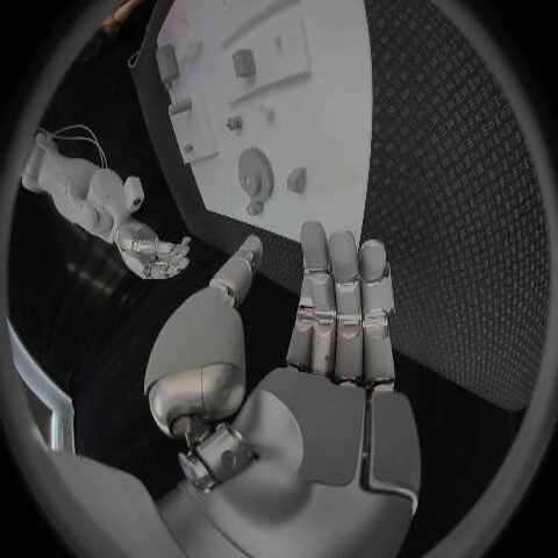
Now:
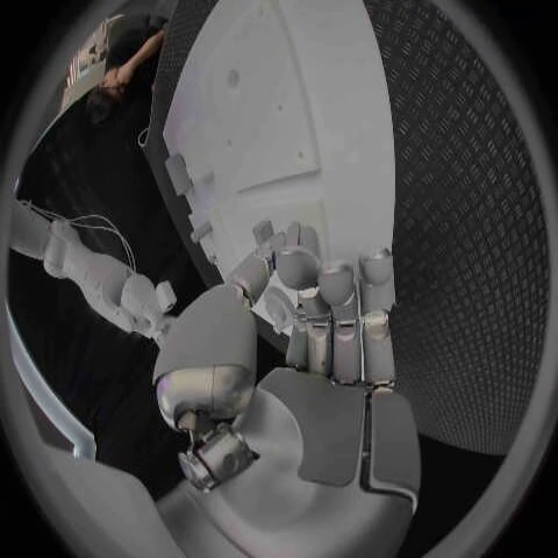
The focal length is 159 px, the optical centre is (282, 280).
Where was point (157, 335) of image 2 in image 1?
[120, 236]
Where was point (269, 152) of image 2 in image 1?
out of view
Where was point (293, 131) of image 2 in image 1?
out of view
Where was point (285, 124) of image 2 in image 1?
out of view
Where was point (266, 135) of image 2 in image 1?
out of view
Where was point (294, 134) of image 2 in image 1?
out of view
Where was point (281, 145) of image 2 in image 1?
out of view
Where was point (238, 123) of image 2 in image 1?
out of view
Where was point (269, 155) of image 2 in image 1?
out of view
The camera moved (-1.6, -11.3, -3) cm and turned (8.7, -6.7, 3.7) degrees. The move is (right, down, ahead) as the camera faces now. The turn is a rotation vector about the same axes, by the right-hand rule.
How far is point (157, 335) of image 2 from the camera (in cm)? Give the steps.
Match in image 1: (120, 236)
Lens distortion: too large to triangulate
Depth ≈ 28.1 cm
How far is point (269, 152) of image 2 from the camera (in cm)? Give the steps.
Match in image 1: out of view, so can't triangulate
Depth ≈ 11.1 cm
